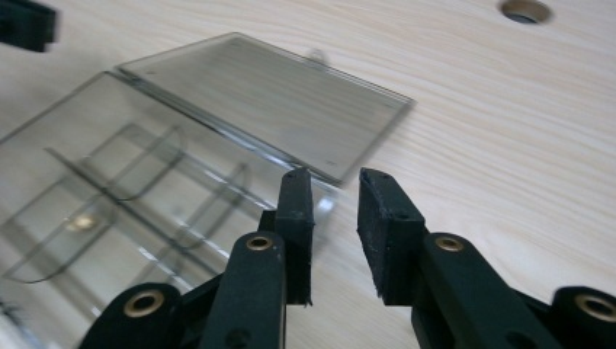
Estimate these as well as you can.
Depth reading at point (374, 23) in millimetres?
308
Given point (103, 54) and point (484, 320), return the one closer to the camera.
point (484, 320)
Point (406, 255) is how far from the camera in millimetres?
77
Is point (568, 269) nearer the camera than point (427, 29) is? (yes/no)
yes
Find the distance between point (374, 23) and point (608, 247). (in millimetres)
252
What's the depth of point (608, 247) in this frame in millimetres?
179
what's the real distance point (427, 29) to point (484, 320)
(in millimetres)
310
